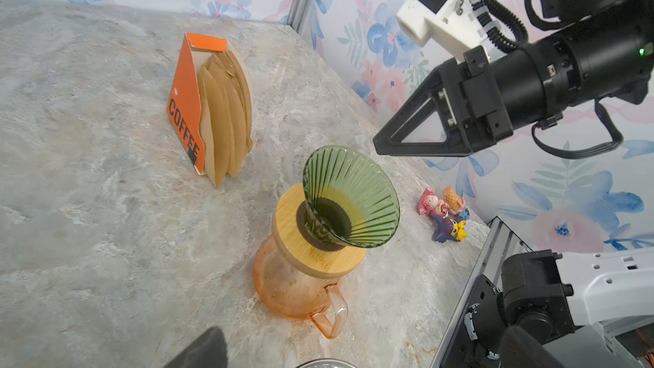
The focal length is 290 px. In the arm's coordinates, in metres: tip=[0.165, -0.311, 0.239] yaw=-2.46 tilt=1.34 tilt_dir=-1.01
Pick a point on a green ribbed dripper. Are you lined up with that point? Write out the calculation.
Green ribbed dripper: pixel (352, 203)
Where the gripper would land if it went straight down: below the picture
Offset right in the picture ≈ 0.044 m
Offset up in the picture ≈ 0.169 m
Picture right, in the arm's axes = (cos(yaw), sin(yaw)) = (cos(-2.46), sin(-2.46)) = (-0.777, -0.630)
Picture up, in the arm's axes = (-sin(yaw), cos(yaw)) = (0.630, -0.777)
Move = offset right × picture right + offset up × picture up = 0.044 × (-0.777, -0.630) + 0.169 × (0.630, -0.777) = (0.072, -0.159) m
Target = tip + move = (0.165, -0.311) + (0.072, -0.159) = (0.237, -0.470) m
Length of the move = √(0.072² + (-0.159)²) = 0.175 m
Lined up (within 0.02 m)? 0.175 ≥ 0.02, so no
